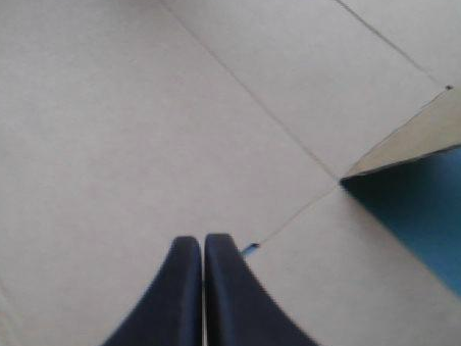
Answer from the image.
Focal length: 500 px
1. teleop check: sideways distance from claw to the board @ x=131, y=104? Answer in a sentence.
Centering the tool tip on the board @ x=131, y=104 calls for a sideways translation of 0.038 m left.
2. If we only count the gripper's forward direction, how far is the board @ x=131, y=104 from the fingertips? Answer in a sentence.
The remaining forward travel before the fingers are even with the board @ x=131, y=104 is 0.174 m.
